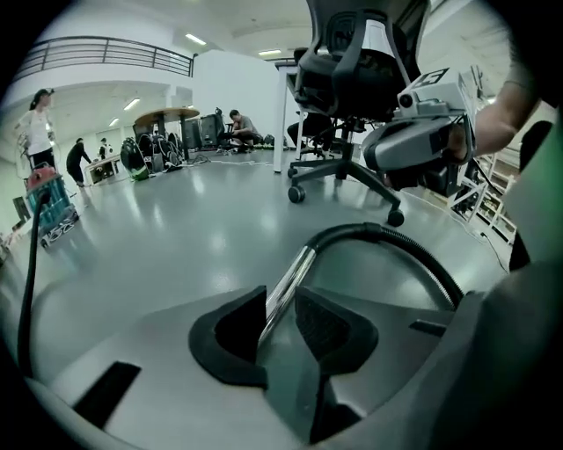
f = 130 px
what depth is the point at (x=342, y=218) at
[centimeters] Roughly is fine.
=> 43 cm
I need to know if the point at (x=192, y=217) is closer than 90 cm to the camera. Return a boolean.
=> true
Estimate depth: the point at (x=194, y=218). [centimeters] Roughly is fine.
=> 39 cm
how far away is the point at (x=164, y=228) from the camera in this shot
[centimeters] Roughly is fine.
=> 34 cm
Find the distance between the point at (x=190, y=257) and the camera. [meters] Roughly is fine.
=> 0.26 m
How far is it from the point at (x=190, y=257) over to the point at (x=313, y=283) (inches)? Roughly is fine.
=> 10 in
